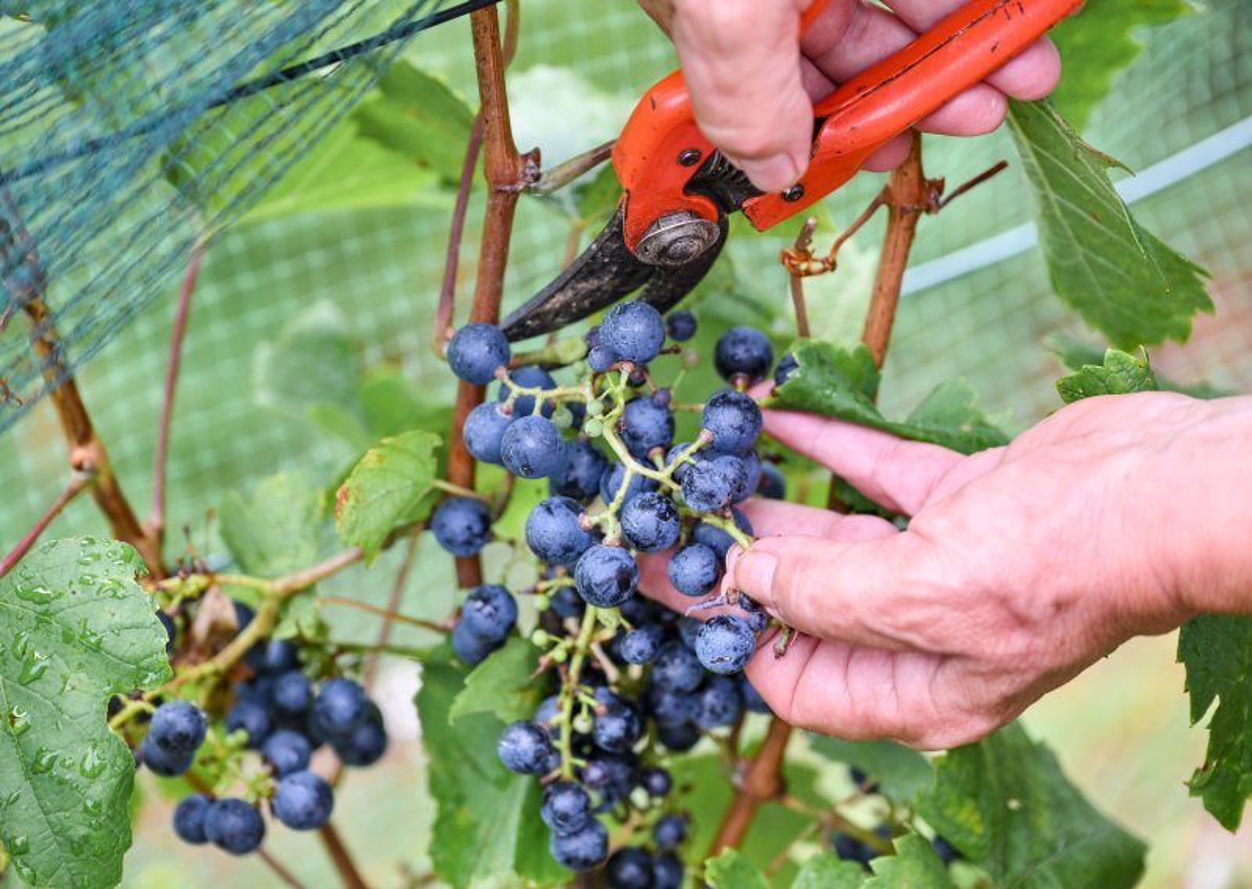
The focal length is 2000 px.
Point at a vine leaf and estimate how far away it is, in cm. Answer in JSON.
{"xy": [1100, 240], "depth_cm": 51.2}
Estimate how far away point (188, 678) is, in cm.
51.4
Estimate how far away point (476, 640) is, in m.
0.510
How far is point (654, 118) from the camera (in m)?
0.437
